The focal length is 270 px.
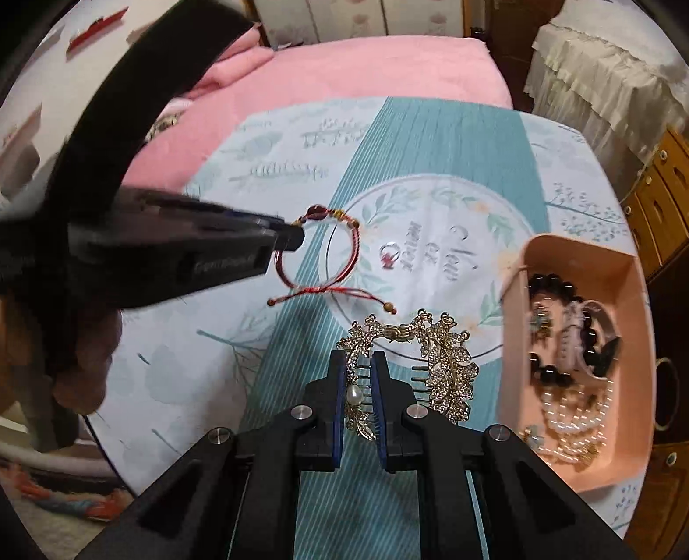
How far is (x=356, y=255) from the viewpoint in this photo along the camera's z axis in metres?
0.231

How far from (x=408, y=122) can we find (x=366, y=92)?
1.613 feet

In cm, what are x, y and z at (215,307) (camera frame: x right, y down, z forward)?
(-12.6, 2.5, 24.0)

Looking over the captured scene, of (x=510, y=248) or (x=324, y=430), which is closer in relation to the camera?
(x=324, y=430)

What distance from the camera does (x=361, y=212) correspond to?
25.7 centimetres

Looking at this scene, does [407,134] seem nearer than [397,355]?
No

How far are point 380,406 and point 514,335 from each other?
0.376 feet

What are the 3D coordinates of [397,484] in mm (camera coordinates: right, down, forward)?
(34, 136, 139)

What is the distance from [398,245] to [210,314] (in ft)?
0.620

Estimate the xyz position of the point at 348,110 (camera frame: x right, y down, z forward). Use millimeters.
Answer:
(4, -280, 380)

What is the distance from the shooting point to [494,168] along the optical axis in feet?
0.837

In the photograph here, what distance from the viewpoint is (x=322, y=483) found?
14.8cm

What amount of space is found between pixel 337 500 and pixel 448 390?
11.6cm

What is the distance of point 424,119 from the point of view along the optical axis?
1.073 feet

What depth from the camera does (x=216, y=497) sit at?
0.043m

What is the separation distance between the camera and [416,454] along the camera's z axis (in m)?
0.062

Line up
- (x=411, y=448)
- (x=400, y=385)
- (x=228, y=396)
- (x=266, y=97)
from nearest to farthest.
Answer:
(x=411, y=448), (x=400, y=385), (x=228, y=396), (x=266, y=97)

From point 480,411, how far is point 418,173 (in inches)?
9.37

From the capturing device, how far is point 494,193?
0.779ft

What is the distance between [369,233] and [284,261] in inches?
3.22

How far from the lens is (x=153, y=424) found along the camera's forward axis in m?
0.192

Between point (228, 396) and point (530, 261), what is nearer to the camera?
point (530, 261)

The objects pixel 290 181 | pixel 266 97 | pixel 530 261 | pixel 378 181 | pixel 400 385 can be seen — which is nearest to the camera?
pixel 400 385
